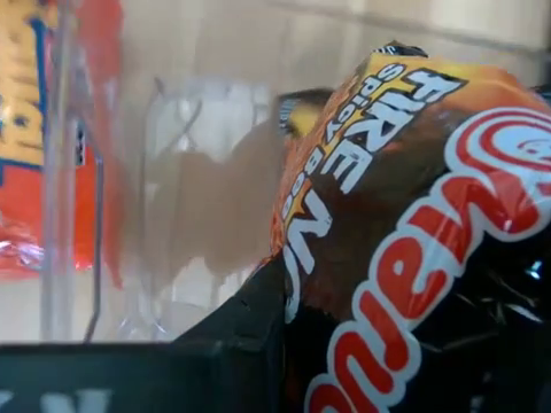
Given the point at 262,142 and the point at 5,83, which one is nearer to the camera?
the point at 5,83

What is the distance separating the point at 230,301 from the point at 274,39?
18.0 centimetres

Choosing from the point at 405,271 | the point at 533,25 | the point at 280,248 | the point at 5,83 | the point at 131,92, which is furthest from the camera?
the point at 533,25

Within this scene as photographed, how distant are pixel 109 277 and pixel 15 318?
0.153 ft

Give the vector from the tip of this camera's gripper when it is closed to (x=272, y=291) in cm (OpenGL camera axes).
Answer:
(-1.7, 0.1, 3.1)

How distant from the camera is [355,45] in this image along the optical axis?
0.739 feet

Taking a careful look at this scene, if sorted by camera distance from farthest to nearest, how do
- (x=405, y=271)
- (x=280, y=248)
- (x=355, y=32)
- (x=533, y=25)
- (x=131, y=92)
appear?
1. (x=533, y=25)
2. (x=355, y=32)
3. (x=131, y=92)
4. (x=280, y=248)
5. (x=405, y=271)

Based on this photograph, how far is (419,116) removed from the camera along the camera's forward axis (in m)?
0.072

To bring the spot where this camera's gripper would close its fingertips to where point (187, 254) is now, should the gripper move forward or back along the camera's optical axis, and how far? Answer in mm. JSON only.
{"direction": "forward", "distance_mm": 102}

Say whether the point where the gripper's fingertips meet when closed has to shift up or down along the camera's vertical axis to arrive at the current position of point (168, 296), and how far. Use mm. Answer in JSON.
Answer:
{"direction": "down", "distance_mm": 31}

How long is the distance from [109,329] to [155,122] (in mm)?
113

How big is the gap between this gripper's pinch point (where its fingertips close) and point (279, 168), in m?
0.119

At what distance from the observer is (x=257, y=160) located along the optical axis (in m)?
0.216

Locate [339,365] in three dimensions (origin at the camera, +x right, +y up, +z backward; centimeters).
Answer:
(1.1, -2.7, -6.4)

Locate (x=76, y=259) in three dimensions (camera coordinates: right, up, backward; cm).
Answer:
(-8.4, -2.3, -16.3)

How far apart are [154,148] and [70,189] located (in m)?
0.054

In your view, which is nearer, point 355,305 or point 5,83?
point 355,305

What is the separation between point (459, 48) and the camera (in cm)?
24.3

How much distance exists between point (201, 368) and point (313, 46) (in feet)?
0.706

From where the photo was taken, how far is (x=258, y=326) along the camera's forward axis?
63mm

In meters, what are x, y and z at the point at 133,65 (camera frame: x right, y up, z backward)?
(-0.073, 0.072, -0.196)

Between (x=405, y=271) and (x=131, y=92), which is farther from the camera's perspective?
(x=131, y=92)

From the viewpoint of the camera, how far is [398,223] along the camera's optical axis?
0.204ft

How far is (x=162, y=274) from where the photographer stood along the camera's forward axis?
0.681 feet

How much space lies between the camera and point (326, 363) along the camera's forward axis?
6.6 cm

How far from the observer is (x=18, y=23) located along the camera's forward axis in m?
0.146

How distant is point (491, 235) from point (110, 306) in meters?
0.196
